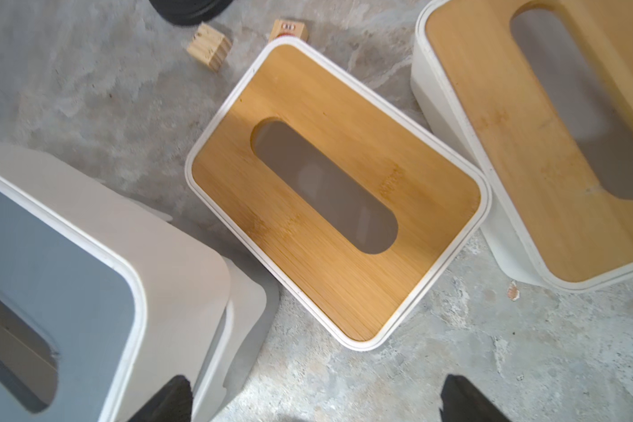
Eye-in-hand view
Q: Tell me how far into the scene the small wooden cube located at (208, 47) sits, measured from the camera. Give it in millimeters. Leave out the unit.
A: 287
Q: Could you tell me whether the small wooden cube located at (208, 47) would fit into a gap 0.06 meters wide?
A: yes
